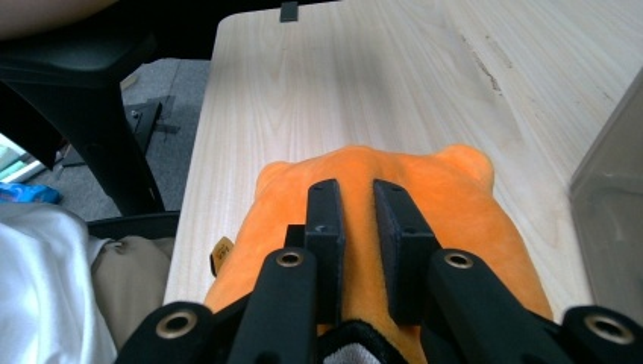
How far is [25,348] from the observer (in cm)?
22.4

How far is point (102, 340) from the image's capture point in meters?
0.247

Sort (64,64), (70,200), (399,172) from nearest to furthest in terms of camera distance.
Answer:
1. (399,172)
2. (64,64)
3. (70,200)

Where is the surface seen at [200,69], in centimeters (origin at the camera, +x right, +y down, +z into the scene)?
(-55.7, -53.1, 152.5)

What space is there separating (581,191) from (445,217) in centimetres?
15.5

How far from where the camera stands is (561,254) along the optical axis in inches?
7.62

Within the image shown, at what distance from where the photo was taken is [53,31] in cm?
28.4

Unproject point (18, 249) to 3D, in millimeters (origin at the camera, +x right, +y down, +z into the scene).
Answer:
(-243, 53, 263)

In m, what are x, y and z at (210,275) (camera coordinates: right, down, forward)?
(-0.068, 0.057, 0.202)

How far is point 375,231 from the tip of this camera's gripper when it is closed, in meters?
0.020

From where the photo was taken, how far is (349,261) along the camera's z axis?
86 millimetres

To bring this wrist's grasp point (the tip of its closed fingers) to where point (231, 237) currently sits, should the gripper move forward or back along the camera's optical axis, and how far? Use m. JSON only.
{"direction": "forward", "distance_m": 0.105}

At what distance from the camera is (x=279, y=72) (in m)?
0.325

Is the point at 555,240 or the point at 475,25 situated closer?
the point at 555,240

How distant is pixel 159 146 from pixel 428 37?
1148mm

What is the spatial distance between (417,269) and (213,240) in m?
0.171

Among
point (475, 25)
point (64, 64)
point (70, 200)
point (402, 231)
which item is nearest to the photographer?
point (402, 231)

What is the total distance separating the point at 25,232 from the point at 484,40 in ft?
1.502

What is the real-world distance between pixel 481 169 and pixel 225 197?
17.1 cm

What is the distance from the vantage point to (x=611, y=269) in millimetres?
164

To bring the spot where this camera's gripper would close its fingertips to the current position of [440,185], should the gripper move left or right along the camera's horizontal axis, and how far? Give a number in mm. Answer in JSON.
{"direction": "right", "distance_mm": 34}

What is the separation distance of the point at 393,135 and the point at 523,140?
0.320ft

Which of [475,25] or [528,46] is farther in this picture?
[475,25]

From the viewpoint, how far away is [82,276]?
269mm

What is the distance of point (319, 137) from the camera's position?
0.266 metres

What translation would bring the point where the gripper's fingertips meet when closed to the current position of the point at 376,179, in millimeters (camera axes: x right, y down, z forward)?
(10, -9, -3)

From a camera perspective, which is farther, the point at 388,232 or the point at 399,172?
the point at 399,172
